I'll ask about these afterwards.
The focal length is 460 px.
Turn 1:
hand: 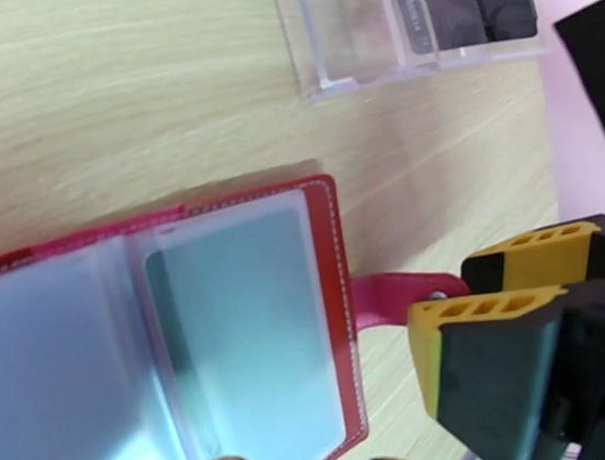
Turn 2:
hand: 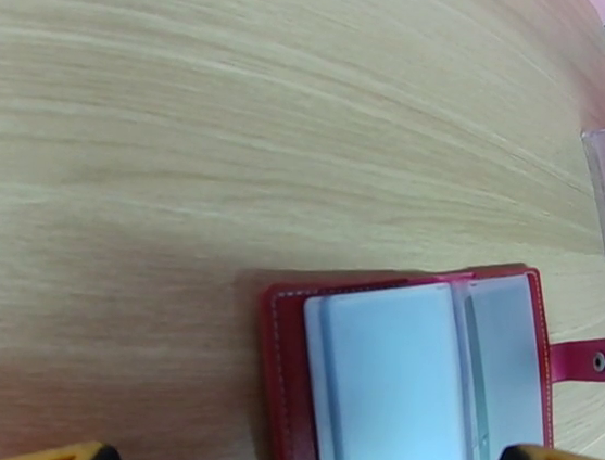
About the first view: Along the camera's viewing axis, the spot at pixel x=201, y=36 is 12 centimetres out.
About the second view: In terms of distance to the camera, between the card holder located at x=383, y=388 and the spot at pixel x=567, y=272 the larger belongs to the spot at pixel x=567, y=272.
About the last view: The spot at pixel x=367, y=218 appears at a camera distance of 16 centimetres.
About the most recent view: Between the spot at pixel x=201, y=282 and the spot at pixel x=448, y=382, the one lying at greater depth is the spot at pixel x=448, y=382.
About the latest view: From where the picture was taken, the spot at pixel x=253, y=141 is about 14 centimetres away.
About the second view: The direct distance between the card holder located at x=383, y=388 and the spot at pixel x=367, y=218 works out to 6 centimetres.
